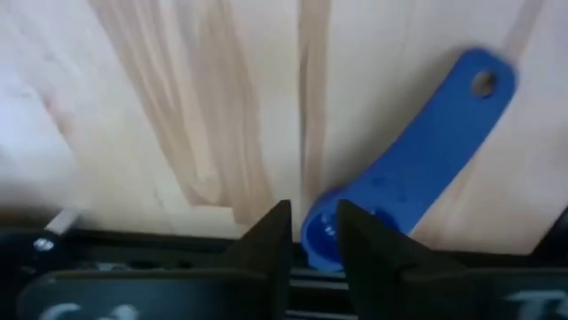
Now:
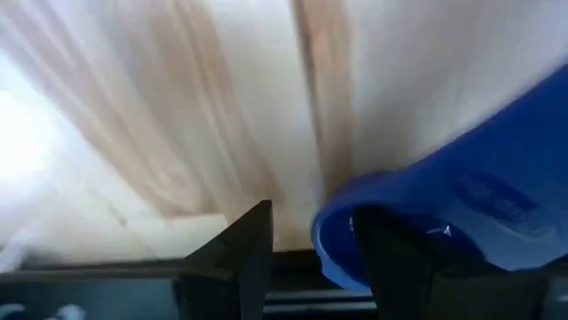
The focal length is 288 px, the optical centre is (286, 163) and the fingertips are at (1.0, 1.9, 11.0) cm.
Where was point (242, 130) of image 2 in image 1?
[258, 155]
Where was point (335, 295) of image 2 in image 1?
[308, 274]
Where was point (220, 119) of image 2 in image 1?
[247, 142]
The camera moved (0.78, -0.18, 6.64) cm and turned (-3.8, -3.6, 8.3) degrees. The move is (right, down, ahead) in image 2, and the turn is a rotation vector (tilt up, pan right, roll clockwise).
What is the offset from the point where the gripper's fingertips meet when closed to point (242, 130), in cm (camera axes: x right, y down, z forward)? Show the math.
In image 1: (258, 155)
Lens distortion: small
Without the rotation = (258, 155) rotated by (3.8, 3.6, -8.3) degrees = (274, 139)
Disparity in x = 274 - 242 = 32 px
Pixels from centre = 274 - 286 = -12 px
Depth = (focal length × move right - pixels from centre × move ahead) / disparity = (288 × 0.78 - (-12) × 6.64) / 32 = (224.64 - (-79.68)) / 32 = 304.32 / 32 = 9.5 cm
Right of the camera = (x - centre x) × depth / focal length = (242 - 286) × 9.5 / 288 = -1.5 cm
Down from the camera = (y - centre y) × depth / focal length = (130 - 163) × 9.5 / 288 = -1.1 cm
From the fingertips = (right, down, depth) - fingertips = (-1.5, -1.1, 9.5) - (1.0, 1.9, 11.0) = (-2.5, -3.0, -1.5) cm
Between the fingers? no
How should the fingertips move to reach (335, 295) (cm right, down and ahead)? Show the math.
In image 1: (308, 274)
Lens distortion: small
Without the rotation = (308, 274) rotated by (3.8, 3.6, -8.3) degrees = (340, 248)
Disparity in y = 248 - 295 = -47 px
Pixels from centre = 248 - 163 = 85 px
Depth = (focal length × move down - pixels from centre × move ahead) / disparity = (288 × (-0.18) - 85 × 6.64) / (-47) = (-51.84 - 564.4) / (-47) = -616.24 / (-47) = 13.1 cm
Right of the camera = (x - centre x) × depth / focal length = (335 - 286) × 13.1 / 288 = 2.2 cm
Down from the camera = (y - centre y) × depth / focal length = (295 - 163) × 13.1 / 288 = 6.0 cm
From the fingertips = (right, down, depth) - fingertips = (2.2, 6.0, 13.1) - (1.0, 1.9, 11.0) = (1.2, 4.1, 2.1) cm
Between the fingers? no
